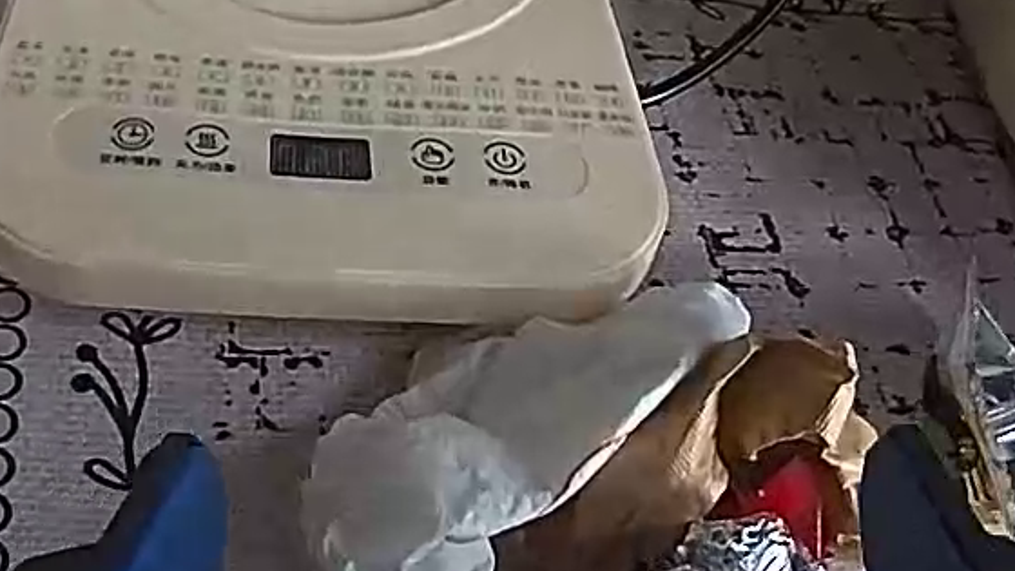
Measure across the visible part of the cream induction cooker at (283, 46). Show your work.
Actual size: about 16.8 cm
Edge pixels: (3, 25), (630, 73)
Size in pixels = sqrt((630 - 3)^2 + (73 - 25)^2) = 629 px
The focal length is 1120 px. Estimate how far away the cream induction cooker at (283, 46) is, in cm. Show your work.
Depth = focal length * actual size / size in pixels = 1120 * 16.8 / 629 = 29.9 cm
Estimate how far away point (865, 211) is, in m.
0.333
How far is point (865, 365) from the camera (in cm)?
29.1
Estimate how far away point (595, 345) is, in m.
0.228
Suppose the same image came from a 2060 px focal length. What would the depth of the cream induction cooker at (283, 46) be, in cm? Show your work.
Depth = focal length * actual size / size in pixels = 2060 * 16.8 / 629 = 55.0 cm
